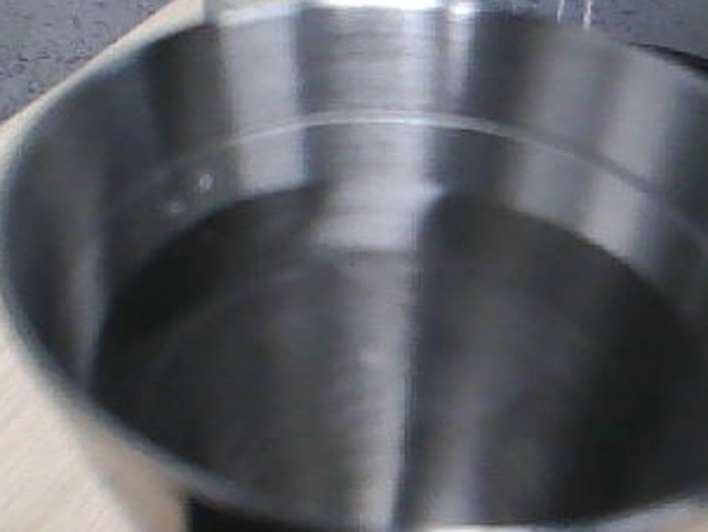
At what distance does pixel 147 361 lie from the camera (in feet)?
0.321

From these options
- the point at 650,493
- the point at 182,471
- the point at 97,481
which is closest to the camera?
the point at 182,471

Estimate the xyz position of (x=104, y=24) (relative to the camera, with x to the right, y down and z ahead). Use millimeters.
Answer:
(-74, -71, 346)

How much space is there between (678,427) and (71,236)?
1.97 inches

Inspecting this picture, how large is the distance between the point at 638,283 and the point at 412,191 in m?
0.022

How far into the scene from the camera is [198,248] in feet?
0.331

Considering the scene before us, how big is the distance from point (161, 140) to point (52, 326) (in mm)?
22

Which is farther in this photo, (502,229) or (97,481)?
(97,481)

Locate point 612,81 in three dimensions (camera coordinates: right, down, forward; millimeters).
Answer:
(22, -15, 97)

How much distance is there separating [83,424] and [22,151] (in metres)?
0.025

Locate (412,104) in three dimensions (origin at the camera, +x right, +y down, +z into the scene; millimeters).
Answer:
(5, -14, 103)

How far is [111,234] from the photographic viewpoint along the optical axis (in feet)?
0.296

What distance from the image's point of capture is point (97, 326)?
0.089 metres

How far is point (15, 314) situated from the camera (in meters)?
0.072

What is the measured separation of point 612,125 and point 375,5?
2.2cm

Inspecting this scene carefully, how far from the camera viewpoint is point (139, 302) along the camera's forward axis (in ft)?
0.315

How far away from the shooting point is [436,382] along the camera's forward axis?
110mm

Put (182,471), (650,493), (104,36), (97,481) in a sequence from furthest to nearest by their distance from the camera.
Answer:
(104,36) > (97,481) > (650,493) > (182,471)

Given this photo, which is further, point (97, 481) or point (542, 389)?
point (97, 481)

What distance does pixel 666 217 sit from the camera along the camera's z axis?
0.315ft

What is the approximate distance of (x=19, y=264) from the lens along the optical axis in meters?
0.075

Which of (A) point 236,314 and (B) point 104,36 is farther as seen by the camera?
(B) point 104,36
